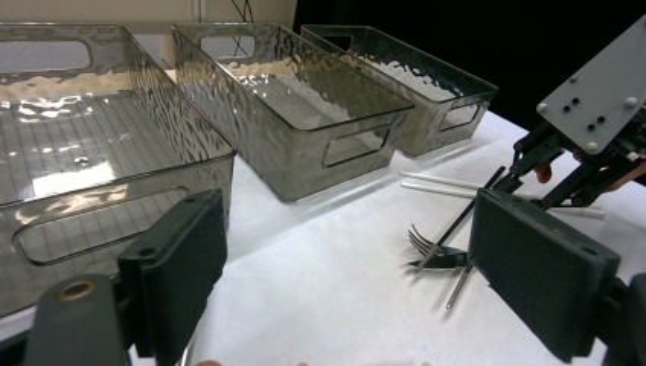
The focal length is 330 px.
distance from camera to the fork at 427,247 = 28 centimetres
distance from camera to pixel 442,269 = 26 centimetres
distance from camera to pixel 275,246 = 26 centimetres
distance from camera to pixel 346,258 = 26 centimetres
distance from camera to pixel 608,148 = 25 centimetres
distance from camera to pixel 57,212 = 16 centimetres
